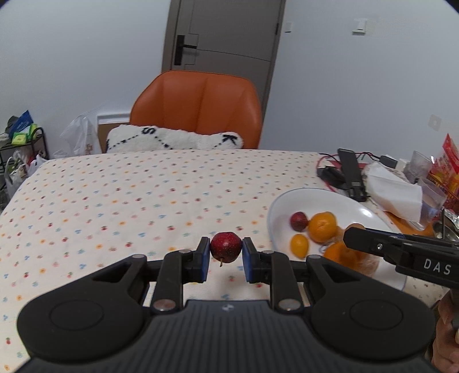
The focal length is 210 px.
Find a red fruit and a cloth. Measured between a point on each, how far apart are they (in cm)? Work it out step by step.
Red fruit: pixel (298, 220), depth ≈ 26.5 cm
Cloth: pixel (126, 137), depth ≈ 63.4 cm
Offset in the image plane ≈ 47.7 cm
Depth offset = 63.4 − 26.5 = 36.9 cm
Total distance = √(offset in the image plane² + depth offset²) = √(47.7² + 36.9²) = 60.3 cm
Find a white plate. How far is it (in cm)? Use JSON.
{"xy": [311, 201], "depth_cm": 30.0}
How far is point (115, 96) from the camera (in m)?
1.292
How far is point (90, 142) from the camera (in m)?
1.230
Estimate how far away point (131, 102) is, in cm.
136.1
